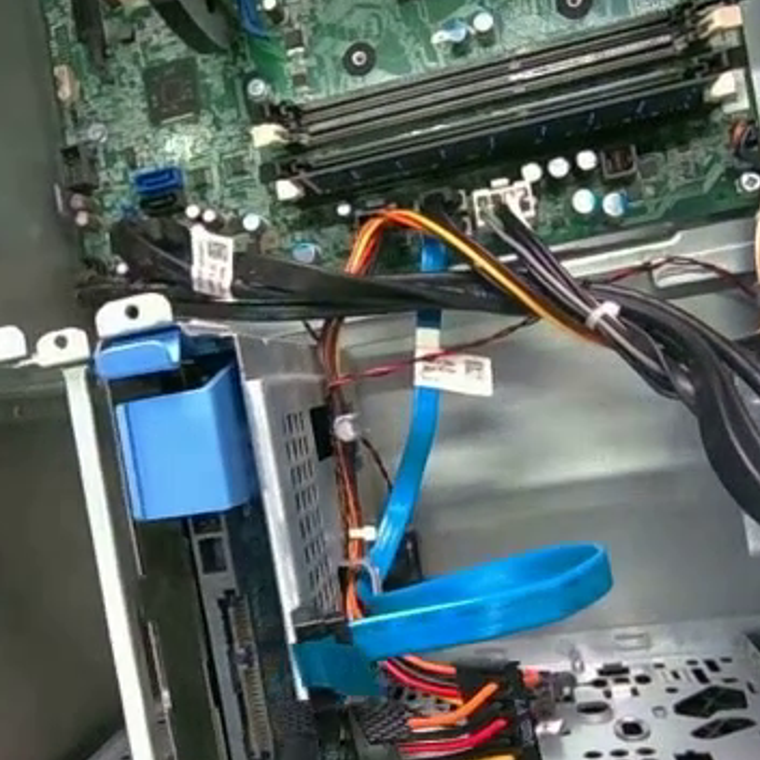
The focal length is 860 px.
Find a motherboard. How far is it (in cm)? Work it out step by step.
Pixel: (291, 59)
Edge pixels: (54, 78), (745, 65)
Span in pixels = √((745 − 54)² + (78 − 65)²) = 691 px
Actual span ≈ 24.4 cm
Distance = focal length × actual span / span in pixels = 860 × 24.4 / 691 = 30.4 cm
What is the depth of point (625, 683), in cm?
28.7
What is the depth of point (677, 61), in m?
0.278
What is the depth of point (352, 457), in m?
0.262
